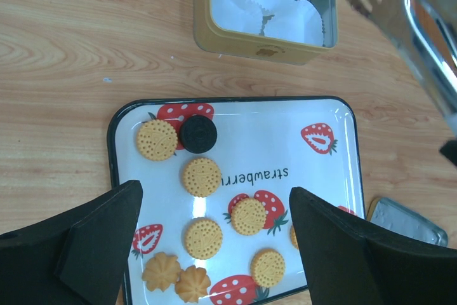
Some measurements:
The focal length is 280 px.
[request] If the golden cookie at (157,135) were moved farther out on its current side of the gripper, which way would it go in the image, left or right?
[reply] Left
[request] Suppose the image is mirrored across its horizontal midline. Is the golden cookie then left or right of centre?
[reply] Left
